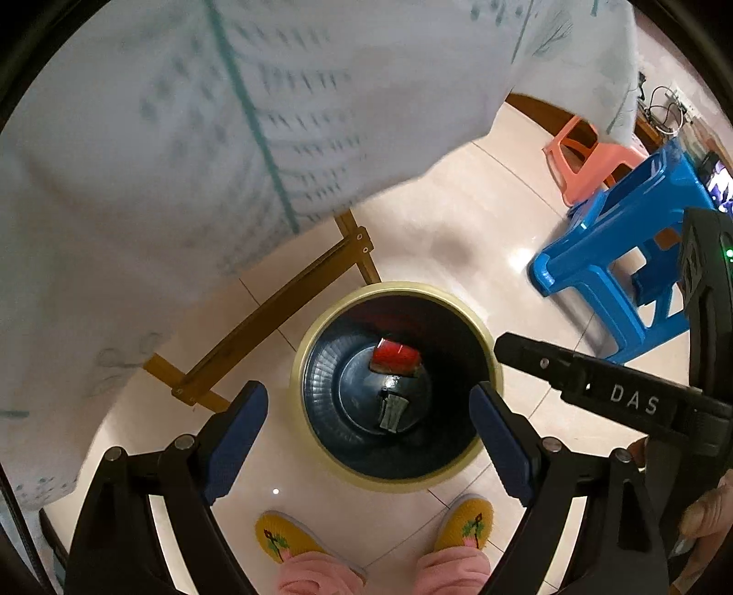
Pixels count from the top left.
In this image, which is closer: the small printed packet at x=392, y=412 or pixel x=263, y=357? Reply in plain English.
From the camera's viewpoint, the closer of the small printed packet at x=392, y=412 and pixel x=263, y=357 is the small printed packet at x=392, y=412.
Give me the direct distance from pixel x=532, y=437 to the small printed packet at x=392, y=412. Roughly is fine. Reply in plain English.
The actual distance between pixel x=532, y=437 and the small printed packet at x=392, y=412 is close to 16 in.
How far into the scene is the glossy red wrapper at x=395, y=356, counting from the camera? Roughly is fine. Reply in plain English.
Relative to the camera, the glossy red wrapper at x=395, y=356 sits at a depth of 19 in.
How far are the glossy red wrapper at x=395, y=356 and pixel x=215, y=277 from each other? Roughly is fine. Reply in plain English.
The straight-line distance between the glossy red wrapper at x=395, y=356 and pixel x=215, y=277 is 17 in.
